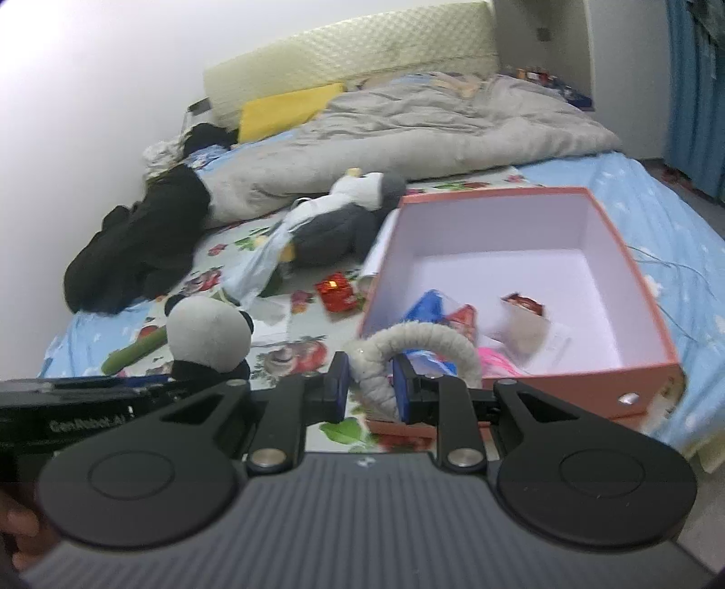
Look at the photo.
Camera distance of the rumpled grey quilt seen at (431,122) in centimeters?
92.6cm
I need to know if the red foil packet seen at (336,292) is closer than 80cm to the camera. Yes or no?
Yes
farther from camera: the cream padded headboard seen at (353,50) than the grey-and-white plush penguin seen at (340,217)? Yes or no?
Yes
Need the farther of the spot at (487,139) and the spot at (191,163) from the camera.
The spot at (191,163)
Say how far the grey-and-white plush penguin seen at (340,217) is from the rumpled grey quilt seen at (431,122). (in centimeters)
55.8cm
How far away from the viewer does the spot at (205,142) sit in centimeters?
177.8cm
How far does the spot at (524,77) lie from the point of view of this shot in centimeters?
163.2cm
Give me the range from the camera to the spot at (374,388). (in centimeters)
12.9cm
